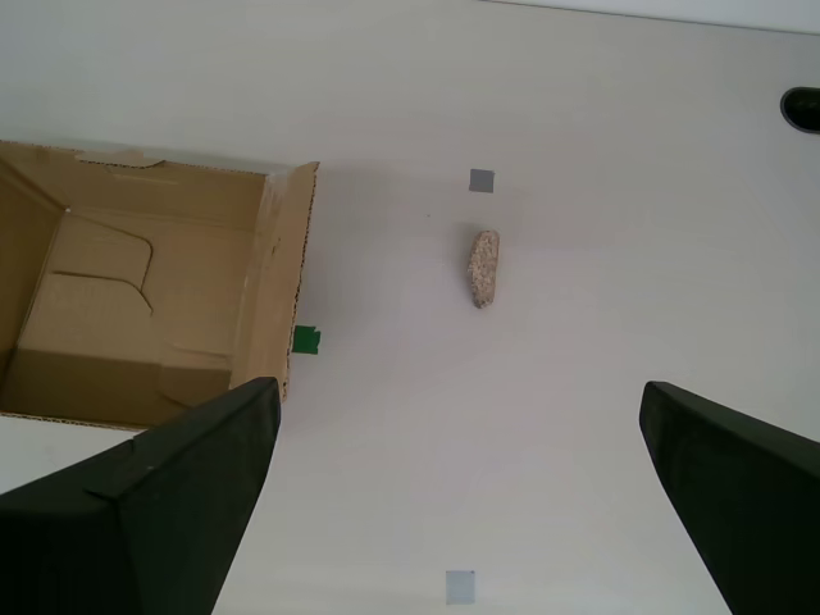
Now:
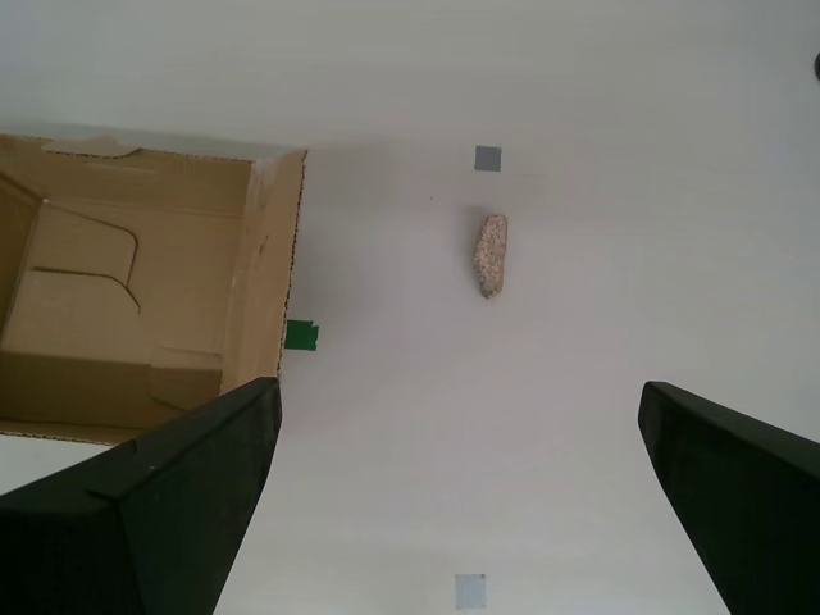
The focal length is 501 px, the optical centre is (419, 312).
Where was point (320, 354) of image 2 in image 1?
[322, 358]
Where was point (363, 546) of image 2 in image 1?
[358, 541]
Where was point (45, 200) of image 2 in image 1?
[67, 209]
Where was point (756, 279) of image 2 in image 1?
[730, 296]
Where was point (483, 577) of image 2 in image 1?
[473, 573]
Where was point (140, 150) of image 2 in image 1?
[164, 162]
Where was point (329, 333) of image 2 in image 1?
[331, 339]
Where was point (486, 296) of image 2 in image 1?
[478, 306]
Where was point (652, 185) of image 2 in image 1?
[633, 207]
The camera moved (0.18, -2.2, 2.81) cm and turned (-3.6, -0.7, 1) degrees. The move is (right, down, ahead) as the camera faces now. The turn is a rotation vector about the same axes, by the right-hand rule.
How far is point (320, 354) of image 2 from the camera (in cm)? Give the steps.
In image 1: (322, 358)
Lens distortion: small
Without the rotation = (322, 358) rotated by (3.6, 0.7, -1) degrees = (329, 328)
Parallax in y = 328 - 354 = -26 px
Pixels from centre = 328 - 312 = 16 px
Depth = (focal length * move down - pixels from centre * move ahead) / parallax = (501 * (-2.2) - 16 * 2.81) / (-26) = (-1102.2 - 44.96) / (-26) = -1147.16 / (-26) = 44.1 cm
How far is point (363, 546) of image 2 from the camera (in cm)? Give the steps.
In image 1: (358, 541)
Lens distortion: small
Without the rotation = (358, 541) rotated by (3.6, 0.7, -1) degrees = (369, 505)
Parallax in y = 505 - 546 = -41 px
Pixels from centre = 505 - 312 = 193 px
Depth = (focal length * move down - pixels from centre * move ahead) / parallax = (501 * (-2.2) - 193 * 2.81) / (-41) = (-1102.2 - 542.33) / (-41) = -1644.53 / (-41) = 40.1 cm
